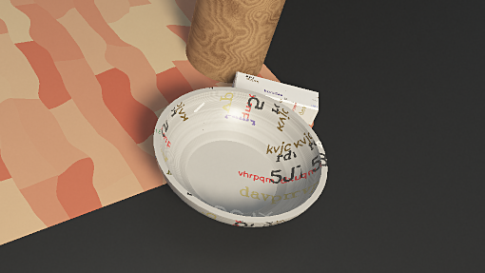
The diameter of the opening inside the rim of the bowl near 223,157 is 8 cm.
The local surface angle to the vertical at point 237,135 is 54 deg.
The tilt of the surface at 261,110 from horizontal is 60 deg.
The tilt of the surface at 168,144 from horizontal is 50 deg.
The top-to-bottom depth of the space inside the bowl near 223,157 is 2 cm.
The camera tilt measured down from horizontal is 44 deg.
